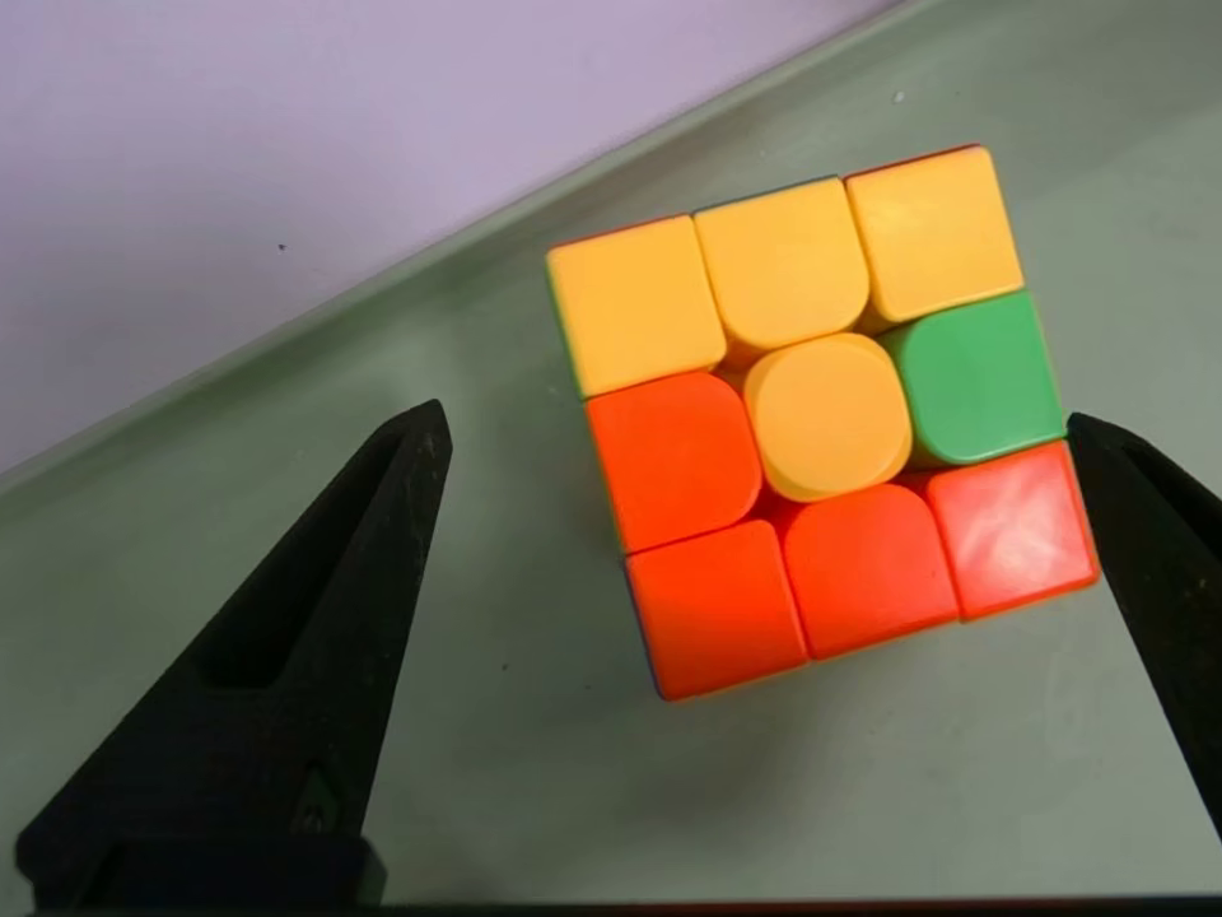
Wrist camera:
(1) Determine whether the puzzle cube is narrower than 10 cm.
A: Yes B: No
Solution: A: Yes
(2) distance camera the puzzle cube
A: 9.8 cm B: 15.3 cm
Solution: A: 9.8 cm
